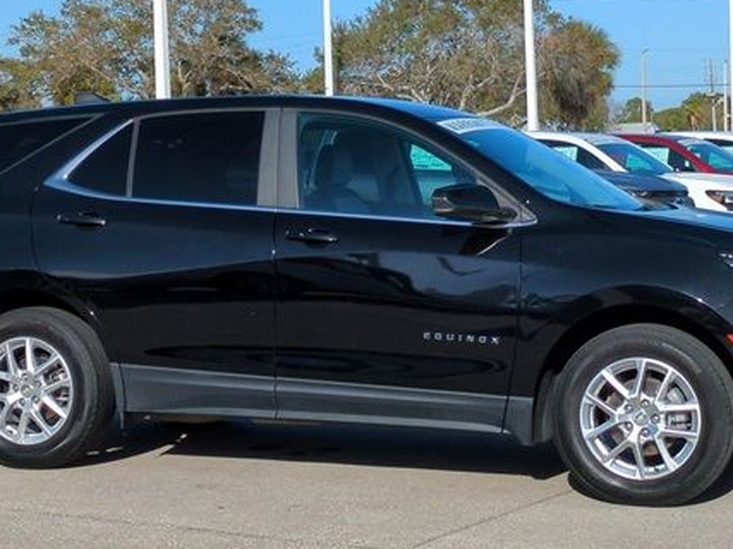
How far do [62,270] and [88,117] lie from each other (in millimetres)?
893

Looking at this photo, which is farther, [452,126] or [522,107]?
[522,107]

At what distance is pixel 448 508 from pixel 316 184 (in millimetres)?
1729

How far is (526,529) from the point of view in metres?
6.15

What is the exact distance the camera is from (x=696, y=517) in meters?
6.28

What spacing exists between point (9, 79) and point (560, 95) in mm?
21035

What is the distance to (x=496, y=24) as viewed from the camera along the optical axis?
2069 inches

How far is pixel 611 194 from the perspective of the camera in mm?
7365

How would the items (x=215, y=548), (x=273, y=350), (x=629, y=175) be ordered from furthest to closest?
(x=629, y=175) → (x=273, y=350) → (x=215, y=548)

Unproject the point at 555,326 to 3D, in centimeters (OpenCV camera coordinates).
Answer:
(86, 24, 651)

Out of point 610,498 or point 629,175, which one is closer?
point 610,498

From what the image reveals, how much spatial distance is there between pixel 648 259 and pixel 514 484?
136cm

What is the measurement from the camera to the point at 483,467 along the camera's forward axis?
24.3 ft

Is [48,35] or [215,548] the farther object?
[48,35]

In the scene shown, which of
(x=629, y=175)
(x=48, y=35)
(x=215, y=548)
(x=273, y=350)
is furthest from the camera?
(x=48, y=35)

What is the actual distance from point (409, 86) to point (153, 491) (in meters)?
45.9

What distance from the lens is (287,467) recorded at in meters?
7.51

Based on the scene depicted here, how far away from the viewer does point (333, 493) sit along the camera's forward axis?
690 centimetres

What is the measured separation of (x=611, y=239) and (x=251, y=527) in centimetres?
206

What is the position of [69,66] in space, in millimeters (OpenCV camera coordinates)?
(-9529, -6695, 46123)

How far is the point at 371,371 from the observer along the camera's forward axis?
6822 millimetres

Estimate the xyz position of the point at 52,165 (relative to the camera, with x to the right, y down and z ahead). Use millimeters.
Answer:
(-1659, -576, 7600)

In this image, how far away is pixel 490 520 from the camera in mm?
6310
